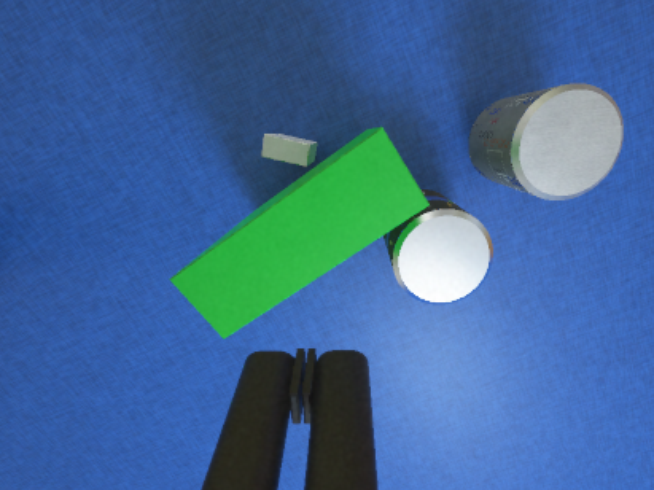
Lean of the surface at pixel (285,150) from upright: 90 deg
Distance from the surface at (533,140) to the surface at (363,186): 14.1 cm
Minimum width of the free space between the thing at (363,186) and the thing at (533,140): 7.1 cm
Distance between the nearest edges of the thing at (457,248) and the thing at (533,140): 3.6 cm
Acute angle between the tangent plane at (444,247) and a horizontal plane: 0 deg
